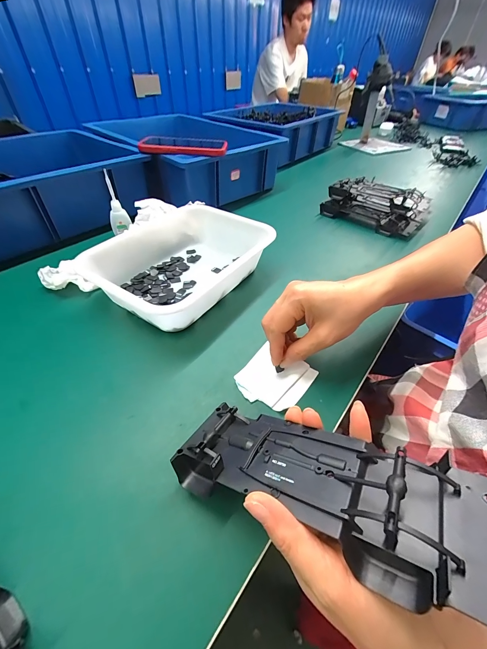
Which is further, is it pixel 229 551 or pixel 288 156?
pixel 288 156

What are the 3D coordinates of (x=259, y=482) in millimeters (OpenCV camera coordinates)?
(10, 102, 175)

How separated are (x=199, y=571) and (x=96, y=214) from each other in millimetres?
554

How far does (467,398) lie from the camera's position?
0.771 ft

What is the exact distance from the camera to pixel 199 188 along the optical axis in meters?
0.561

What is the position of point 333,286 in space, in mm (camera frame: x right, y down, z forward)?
(87, -36, 261)

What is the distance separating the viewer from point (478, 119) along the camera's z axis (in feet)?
4.404

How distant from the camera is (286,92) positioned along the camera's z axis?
198.1 centimetres

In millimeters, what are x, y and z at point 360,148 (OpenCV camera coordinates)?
(459, -690, 1059)

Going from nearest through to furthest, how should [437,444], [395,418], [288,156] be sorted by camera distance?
[437,444], [395,418], [288,156]

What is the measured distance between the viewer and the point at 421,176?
33.97 inches

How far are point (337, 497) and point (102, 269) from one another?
377mm

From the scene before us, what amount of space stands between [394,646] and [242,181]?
0.704 m

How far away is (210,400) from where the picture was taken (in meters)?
0.277

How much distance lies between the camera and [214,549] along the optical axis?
0.640ft

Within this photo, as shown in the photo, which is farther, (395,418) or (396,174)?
(396,174)

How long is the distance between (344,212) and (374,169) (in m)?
0.583

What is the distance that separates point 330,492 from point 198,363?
190 mm

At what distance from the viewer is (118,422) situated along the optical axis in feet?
0.857

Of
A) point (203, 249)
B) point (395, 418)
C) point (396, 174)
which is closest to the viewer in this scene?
point (395, 418)

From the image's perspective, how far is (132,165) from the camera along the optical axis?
503 mm

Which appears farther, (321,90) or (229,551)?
(321,90)

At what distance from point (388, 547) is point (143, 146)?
657 mm
